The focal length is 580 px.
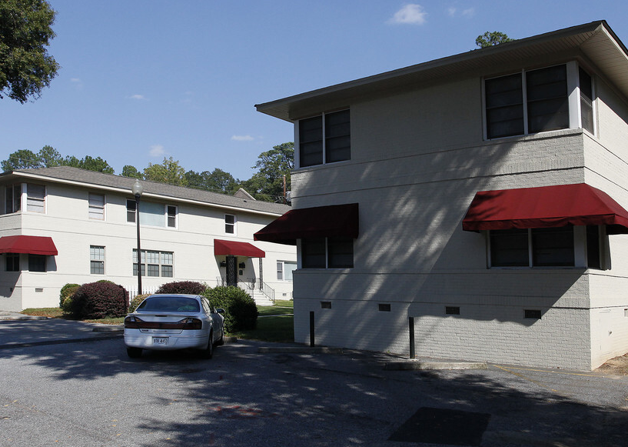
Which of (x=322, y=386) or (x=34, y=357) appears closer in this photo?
(x=322, y=386)

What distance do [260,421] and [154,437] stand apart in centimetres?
141

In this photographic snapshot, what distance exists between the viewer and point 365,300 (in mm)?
15039

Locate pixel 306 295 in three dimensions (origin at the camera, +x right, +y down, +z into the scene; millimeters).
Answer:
(-195, 2004, 16328)

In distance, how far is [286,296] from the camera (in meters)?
41.4

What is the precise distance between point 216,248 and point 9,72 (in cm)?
1501

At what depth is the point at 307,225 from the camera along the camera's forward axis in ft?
50.8

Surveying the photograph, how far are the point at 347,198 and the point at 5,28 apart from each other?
19929 mm

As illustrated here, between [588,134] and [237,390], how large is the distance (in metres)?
8.72

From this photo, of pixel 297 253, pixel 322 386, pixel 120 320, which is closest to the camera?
pixel 322 386

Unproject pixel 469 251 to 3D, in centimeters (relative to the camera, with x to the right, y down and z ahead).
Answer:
(357, 63, 1320)

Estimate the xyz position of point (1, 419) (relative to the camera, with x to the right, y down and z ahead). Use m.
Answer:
(-4.10, 2.58, 8.06)

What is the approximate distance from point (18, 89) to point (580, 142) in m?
25.6

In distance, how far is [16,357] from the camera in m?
13.6

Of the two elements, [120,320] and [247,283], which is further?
[247,283]

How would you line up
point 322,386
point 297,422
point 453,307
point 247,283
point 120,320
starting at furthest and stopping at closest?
point 247,283 > point 120,320 > point 453,307 > point 322,386 > point 297,422

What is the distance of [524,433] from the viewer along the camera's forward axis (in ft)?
24.0

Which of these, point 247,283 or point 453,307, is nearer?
point 453,307

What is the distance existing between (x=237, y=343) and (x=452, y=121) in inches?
327

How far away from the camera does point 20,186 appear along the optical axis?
96.9 ft

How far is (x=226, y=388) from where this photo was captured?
1004cm

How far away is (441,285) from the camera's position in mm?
13602

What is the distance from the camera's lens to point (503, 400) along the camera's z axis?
9254mm
